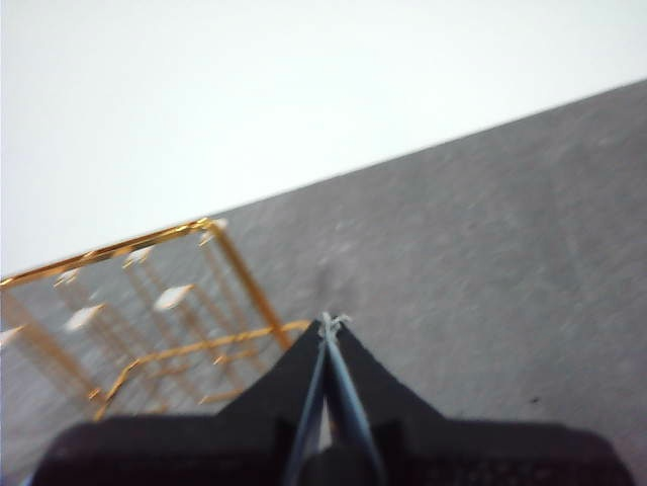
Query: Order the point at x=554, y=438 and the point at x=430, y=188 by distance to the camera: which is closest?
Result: point at x=554, y=438
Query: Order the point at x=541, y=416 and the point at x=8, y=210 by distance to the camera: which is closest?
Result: point at x=541, y=416
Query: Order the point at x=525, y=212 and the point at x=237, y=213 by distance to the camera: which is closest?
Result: point at x=525, y=212
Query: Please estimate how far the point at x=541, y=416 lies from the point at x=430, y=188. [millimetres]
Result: 377
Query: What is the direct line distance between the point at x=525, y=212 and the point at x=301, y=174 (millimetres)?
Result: 413
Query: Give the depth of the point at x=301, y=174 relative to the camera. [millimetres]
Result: 811
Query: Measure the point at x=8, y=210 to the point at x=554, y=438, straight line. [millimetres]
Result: 1030
